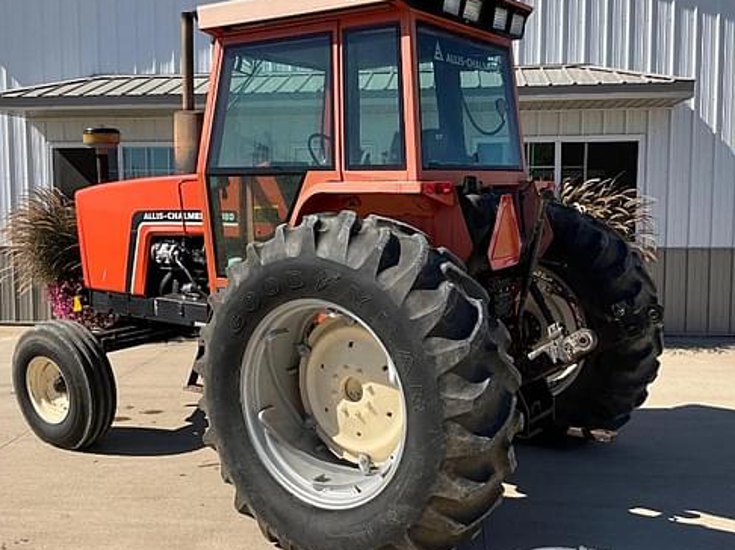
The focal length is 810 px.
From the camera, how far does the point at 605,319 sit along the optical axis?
15.6ft

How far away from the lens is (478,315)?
10.3 ft

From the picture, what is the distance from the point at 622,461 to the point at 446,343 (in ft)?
8.28

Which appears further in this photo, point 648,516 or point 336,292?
point 648,516

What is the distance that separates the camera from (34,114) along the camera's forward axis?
9.54 m

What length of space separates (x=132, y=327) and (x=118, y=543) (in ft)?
6.70

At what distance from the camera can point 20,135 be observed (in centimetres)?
1010

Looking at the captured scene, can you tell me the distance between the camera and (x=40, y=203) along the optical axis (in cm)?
908

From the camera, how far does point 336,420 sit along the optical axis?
3.82 metres

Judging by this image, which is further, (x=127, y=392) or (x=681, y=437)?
(x=127, y=392)

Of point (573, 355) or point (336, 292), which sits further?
point (573, 355)

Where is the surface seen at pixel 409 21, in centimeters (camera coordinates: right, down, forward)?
(19, -113, 361)

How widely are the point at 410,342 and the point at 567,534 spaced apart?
154 centimetres

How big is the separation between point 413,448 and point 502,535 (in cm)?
107

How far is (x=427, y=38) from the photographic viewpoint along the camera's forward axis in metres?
3.77

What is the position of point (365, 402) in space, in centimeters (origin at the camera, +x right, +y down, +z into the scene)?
(-1, 59, 372)

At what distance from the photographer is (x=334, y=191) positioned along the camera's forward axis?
12.4 feet

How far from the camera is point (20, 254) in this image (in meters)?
8.84

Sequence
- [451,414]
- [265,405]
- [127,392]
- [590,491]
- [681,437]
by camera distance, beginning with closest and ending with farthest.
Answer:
[451,414]
[265,405]
[590,491]
[681,437]
[127,392]

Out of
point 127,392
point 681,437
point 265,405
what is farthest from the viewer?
point 127,392

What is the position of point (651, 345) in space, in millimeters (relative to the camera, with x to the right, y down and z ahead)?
(1669, 414, 4797)

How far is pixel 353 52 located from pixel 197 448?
9.41 feet

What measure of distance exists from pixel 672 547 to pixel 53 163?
8.67 m
